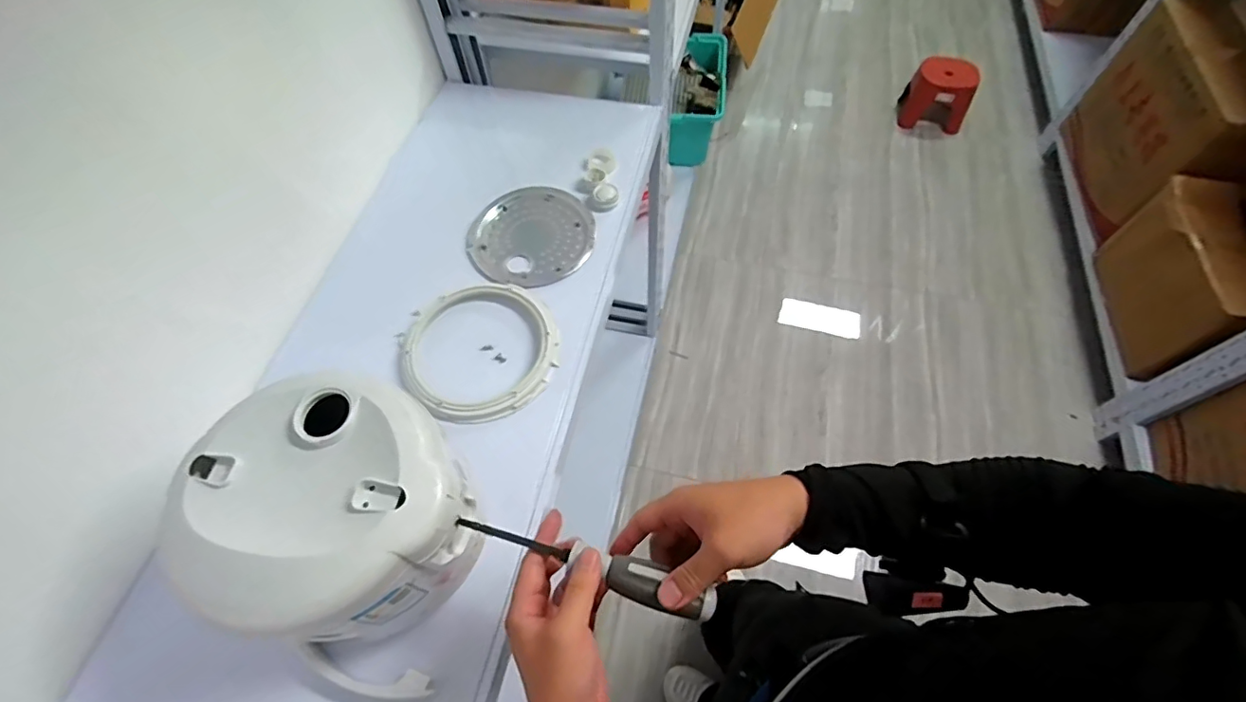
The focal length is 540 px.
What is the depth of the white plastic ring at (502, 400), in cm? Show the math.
Edge pixels: (399, 350), (559, 350)
Real span ≈ 20.7 cm
Span in pixels = 559 - 399 = 160 px
Distance from the camera = focal length * real span / span in pixels = 540 * 20.7 / 160 = 69.9 cm
